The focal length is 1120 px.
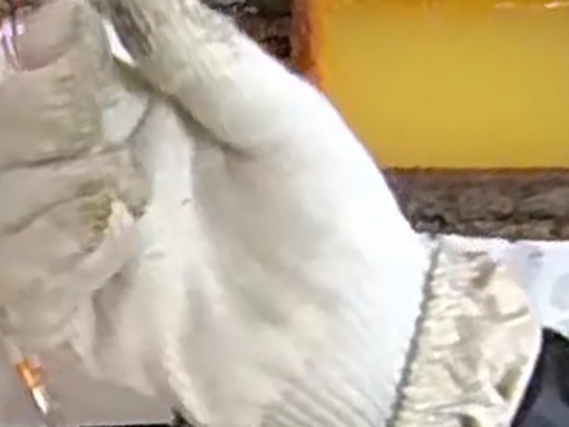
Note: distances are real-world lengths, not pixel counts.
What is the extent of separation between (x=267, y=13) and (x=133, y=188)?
42.4cm

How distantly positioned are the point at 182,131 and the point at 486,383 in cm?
10.1

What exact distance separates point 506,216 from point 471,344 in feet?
1.114

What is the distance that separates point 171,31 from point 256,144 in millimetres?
35

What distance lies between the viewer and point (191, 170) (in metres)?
0.295

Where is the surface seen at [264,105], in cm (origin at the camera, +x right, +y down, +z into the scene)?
(-0.5, -2.7, 27.8)

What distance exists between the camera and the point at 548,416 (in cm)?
29.5

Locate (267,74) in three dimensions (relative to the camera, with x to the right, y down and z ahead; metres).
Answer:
(-0.004, -0.035, 0.278)

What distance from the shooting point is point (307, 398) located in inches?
11.07

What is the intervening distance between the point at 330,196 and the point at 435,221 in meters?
0.340

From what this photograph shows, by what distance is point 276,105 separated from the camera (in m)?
0.279

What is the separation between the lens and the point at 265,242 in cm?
28.0

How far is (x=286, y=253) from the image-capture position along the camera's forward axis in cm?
27.9

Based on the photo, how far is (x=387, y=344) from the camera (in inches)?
11.23

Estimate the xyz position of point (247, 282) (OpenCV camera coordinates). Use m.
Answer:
(-0.009, 0.017, 0.282)

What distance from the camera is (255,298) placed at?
28.1cm

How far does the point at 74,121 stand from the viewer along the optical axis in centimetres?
24.1
